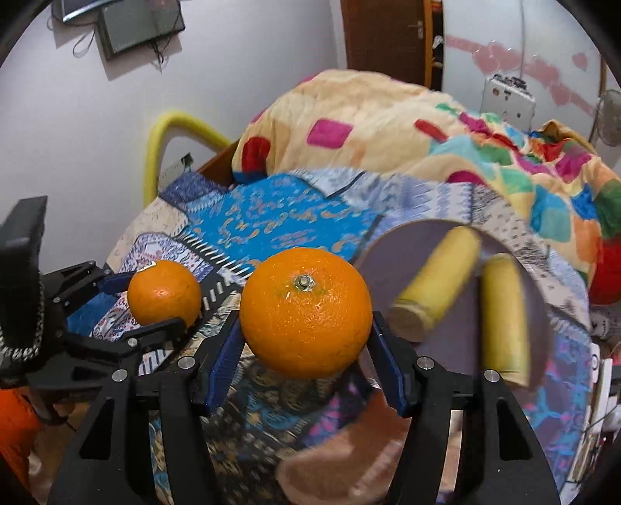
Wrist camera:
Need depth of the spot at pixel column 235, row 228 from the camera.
26.9 cm

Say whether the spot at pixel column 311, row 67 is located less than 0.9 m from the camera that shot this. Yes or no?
no

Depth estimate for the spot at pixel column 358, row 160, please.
41.6 cm

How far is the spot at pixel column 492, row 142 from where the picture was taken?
43.1 cm

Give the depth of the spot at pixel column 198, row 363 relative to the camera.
7.3 cm

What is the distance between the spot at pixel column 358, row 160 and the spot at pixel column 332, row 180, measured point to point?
8.2 cm

